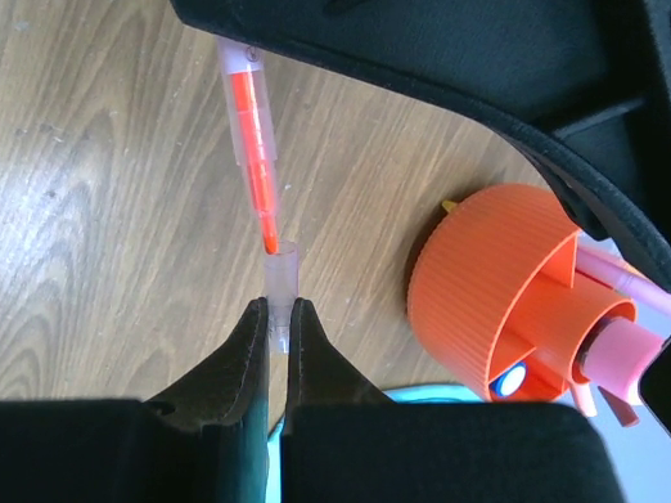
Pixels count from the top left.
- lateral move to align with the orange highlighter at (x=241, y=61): left 8 millimetres
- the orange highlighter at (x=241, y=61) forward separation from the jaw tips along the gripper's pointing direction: 29 millimetres
